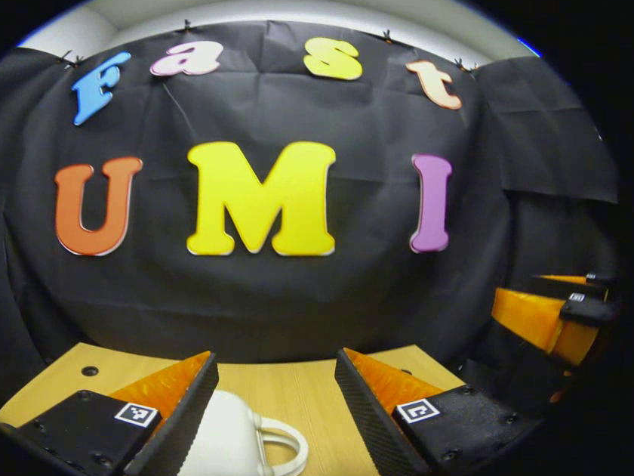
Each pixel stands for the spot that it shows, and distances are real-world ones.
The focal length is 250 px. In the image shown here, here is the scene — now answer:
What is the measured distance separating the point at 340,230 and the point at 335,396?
0.428 metres

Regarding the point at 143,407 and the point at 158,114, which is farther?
the point at 158,114

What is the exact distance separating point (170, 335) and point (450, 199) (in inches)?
33.83

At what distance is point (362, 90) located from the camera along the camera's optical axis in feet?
1.851

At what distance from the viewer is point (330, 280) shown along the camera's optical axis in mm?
540

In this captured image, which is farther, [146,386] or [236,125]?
[236,125]

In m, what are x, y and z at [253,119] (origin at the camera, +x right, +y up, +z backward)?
(-0.136, 0.322, -0.487)

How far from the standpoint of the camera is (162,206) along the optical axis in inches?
17.46

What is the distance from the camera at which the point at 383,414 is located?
0.062m

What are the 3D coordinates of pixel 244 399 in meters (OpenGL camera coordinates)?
(-0.139, -0.387, -0.379)

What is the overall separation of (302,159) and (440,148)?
0.432 m

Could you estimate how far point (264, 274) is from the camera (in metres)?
0.500

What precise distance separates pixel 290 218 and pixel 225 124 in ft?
0.984

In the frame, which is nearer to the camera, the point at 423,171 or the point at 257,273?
the point at 257,273

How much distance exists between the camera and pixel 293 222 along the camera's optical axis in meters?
0.513

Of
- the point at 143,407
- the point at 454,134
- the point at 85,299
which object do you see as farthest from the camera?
the point at 454,134

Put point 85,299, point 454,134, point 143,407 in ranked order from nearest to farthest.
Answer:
point 143,407, point 85,299, point 454,134

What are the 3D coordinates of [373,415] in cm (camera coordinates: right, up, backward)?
(2.6, -7.6, -6.6)

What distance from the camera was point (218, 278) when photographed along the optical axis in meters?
0.475

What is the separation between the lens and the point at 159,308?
44.2cm

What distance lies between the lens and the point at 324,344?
560 mm

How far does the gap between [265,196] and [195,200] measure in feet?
0.507

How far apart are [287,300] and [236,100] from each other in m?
0.561
